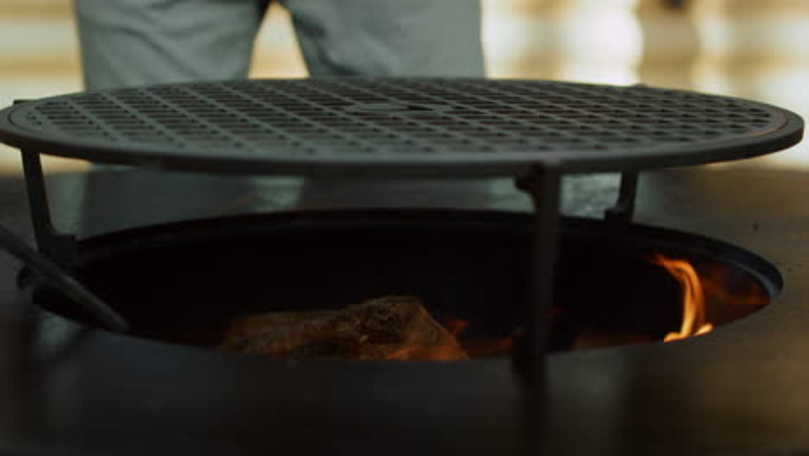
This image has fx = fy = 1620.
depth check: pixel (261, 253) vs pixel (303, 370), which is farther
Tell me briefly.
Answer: I think pixel (261, 253).
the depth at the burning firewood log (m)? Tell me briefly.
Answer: Its depth is about 1.20 m.
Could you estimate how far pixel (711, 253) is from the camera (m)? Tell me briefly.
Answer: 1.29 m or so.
